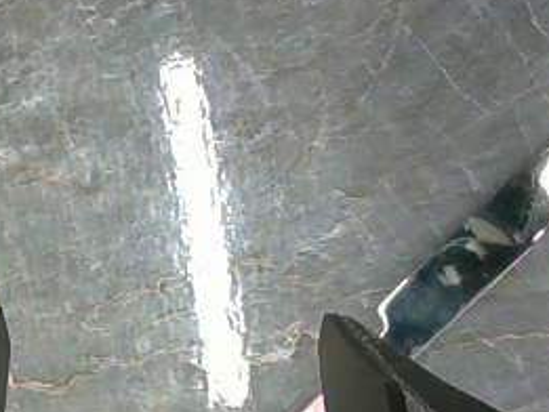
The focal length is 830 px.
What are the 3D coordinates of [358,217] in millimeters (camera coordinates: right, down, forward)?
(24, 3, 242)

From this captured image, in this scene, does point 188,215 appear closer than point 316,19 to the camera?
No

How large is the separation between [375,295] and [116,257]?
0.274 ft

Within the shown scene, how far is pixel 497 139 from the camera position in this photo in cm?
22.8

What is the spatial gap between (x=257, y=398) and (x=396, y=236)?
0.233 ft

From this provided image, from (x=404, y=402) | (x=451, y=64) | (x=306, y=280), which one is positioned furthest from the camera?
(x=306, y=280)

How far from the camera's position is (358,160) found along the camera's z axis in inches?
9.38

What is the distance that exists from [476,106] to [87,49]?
0.379ft

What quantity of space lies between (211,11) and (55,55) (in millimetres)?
53

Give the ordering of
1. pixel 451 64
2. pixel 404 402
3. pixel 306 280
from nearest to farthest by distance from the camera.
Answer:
pixel 404 402, pixel 451 64, pixel 306 280

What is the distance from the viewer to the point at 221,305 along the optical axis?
260 mm

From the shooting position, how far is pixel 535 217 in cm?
23.0

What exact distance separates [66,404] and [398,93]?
15.7cm

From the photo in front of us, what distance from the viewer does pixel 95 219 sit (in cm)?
26.4

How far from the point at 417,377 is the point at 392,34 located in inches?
5.26

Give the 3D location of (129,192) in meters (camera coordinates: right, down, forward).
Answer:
(-0.046, -0.004, 0.258)

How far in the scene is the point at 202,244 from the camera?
0.257 metres

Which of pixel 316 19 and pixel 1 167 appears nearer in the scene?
pixel 316 19

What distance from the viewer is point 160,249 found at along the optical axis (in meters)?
0.260

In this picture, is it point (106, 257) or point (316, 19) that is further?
point (106, 257)

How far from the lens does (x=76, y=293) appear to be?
10.73 inches

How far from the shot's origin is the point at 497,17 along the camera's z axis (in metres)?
0.220

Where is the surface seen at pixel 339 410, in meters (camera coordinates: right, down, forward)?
(0.010, 0.034, 0.137)
